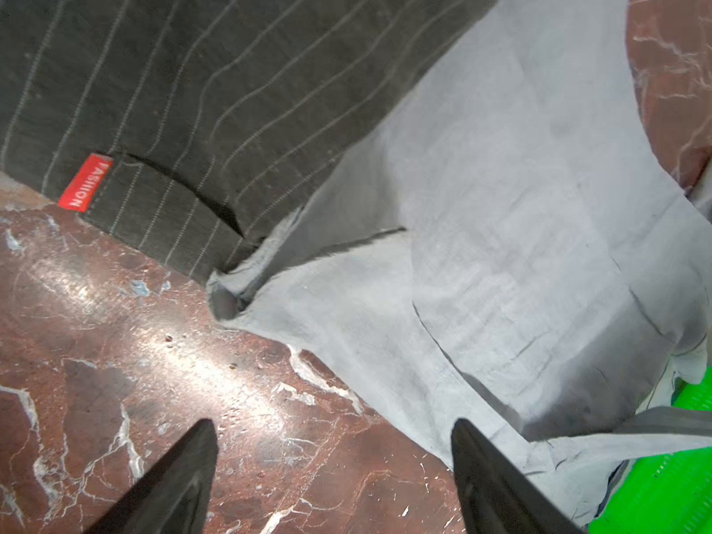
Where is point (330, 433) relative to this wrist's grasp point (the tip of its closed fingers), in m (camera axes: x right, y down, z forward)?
(-0.014, 0.075, 0.148)

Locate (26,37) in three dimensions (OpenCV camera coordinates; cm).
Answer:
(-9.4, -6.1, 7.8)

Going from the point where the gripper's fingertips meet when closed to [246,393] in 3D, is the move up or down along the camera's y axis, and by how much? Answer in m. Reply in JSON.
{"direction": "down", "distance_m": 0.031}

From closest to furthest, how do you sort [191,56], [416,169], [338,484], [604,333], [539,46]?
[191,56]
[416,169]
[539,46]
[338,484]
[604,333]

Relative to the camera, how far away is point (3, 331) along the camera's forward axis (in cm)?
13.9

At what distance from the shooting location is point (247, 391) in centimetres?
20.2

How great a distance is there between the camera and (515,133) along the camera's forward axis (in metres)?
0.235

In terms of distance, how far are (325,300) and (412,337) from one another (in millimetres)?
103

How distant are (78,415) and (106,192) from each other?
0.138 meters

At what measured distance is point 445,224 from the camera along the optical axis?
224 millimetres

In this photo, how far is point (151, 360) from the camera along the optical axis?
0.561ft

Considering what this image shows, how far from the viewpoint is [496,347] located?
11.42 inches

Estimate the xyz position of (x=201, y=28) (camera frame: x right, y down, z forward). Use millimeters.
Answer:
(-52, -75, 97)

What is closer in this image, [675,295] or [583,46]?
[583,46]

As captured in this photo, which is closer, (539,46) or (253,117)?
(253,117)

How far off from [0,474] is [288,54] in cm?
25.7

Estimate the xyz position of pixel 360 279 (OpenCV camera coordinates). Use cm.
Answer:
(0.2, 0.7, 17.1)

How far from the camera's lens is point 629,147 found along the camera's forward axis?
294mm

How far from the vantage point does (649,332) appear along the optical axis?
0.393m

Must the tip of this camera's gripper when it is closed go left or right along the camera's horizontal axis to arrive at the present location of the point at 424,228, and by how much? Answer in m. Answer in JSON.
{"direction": "right", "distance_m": 0.055}

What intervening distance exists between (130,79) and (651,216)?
0.453m

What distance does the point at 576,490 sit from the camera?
41.8 cm

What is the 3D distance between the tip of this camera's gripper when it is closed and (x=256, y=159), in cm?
9.4

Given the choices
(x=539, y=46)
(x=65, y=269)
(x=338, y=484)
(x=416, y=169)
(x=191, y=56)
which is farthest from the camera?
(x=338, y=484)

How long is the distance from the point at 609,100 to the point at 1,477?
49.1 cm

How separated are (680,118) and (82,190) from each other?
0.477 m
